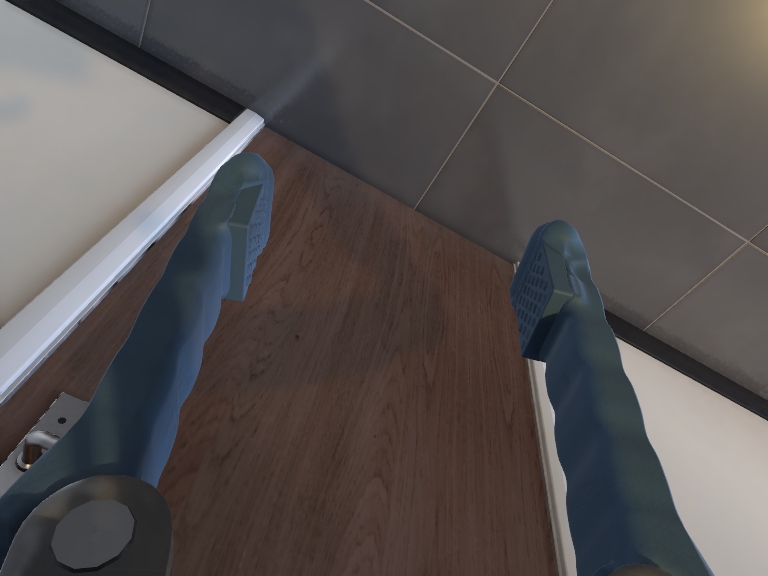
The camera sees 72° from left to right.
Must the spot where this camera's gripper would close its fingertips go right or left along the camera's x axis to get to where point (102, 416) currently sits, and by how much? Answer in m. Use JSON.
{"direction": "left", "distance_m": 0.049}

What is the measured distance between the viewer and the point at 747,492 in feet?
4.112

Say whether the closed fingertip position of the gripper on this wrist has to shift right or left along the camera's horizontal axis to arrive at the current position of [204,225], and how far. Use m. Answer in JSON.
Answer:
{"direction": "left", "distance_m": 0.051}

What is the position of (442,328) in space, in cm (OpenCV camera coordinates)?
(12.4, 8.6, 111.5)

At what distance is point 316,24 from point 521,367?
914mm

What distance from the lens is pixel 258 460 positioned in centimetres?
69.3

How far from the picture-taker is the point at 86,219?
83.9 cm

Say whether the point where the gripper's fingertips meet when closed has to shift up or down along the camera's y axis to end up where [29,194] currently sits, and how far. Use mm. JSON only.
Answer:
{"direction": "up", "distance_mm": 127}

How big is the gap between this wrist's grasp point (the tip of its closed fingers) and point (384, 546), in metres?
0.631

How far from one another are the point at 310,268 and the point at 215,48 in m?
0.652

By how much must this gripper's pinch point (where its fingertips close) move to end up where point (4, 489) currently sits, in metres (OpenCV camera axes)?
(-0.386, 0.221, 0.353)

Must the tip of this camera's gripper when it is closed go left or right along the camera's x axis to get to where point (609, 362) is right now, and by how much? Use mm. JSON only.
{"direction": "right", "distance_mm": 48}

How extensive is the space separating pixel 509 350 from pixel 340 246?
444mm

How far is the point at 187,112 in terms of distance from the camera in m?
1.223

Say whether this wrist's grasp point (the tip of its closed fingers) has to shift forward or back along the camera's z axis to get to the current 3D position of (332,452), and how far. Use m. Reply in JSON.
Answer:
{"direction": "forward", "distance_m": 0.583}

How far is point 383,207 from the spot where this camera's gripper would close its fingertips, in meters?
1.213

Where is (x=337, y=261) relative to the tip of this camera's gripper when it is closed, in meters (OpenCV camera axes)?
(-0.102, -0.037, 0.924)

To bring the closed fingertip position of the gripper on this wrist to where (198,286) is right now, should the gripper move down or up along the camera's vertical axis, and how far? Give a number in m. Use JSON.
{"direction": "down", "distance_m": 0.018}

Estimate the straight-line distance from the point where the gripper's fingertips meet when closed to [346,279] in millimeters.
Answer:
899

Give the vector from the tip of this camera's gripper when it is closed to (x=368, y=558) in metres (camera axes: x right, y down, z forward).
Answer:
(-0.025, 0.364, 0.496)
